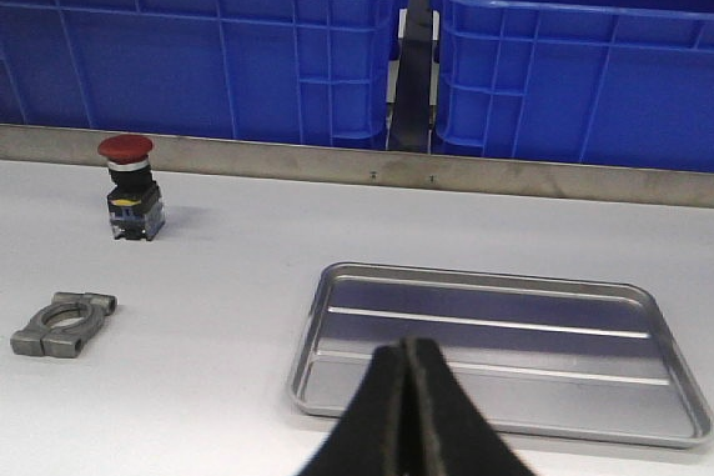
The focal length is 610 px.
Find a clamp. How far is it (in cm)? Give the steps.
Pixel: (45, 337)
Edges: (35, 355), (98, 293)
Apparent size = sqrt((98 - 35)^2 + (355 - 293)^2) = 88 px
True size ≈ 5.2 cm
Depth = focal length * true size / apparent size = 610 * 5.2 / 88 = 36.0 cm
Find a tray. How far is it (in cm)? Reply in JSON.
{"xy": [556, 359], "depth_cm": 37.8}
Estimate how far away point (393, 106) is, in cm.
62.8
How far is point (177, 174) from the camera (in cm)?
57.7
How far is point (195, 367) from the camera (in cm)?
35.6
